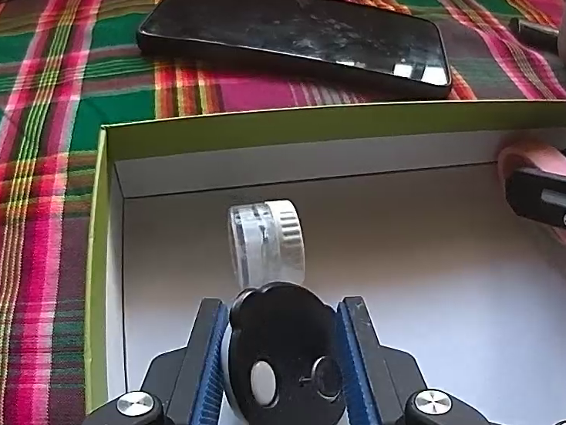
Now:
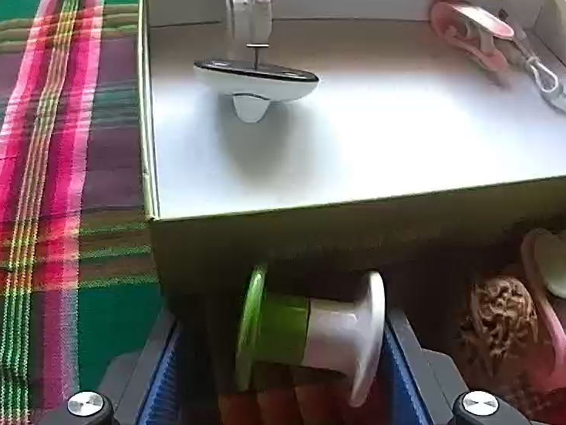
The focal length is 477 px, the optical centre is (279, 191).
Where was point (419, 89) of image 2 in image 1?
[480, 298]
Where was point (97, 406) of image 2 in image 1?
on the gripper
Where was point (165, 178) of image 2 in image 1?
out of view
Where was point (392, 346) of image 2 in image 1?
on the gripper
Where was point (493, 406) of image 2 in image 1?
on the gripper
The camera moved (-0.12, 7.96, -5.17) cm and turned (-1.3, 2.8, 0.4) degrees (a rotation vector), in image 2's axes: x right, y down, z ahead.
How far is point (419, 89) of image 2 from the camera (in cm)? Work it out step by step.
Match in image 1: (480, 298)
Lens distortion: too large to triangulate
Depth ≈ 20.8 cm
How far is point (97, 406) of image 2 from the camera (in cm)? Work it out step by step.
Match in image 1: it moves with the camera, so can't triangulate
Depth ≈ 7.7 cm
